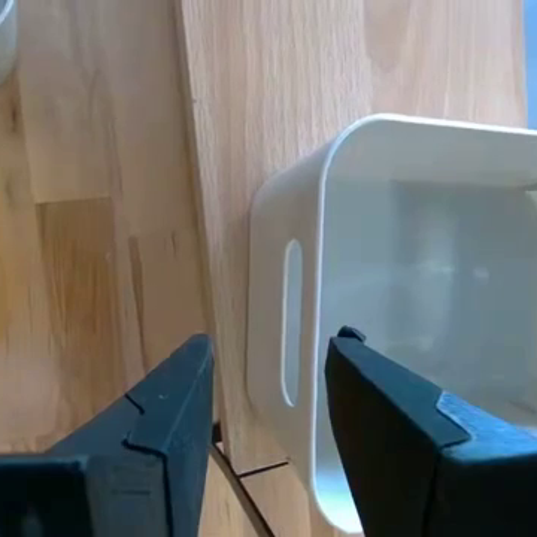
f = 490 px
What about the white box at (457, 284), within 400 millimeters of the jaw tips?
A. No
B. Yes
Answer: B
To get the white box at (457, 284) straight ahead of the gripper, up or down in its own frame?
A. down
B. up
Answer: A
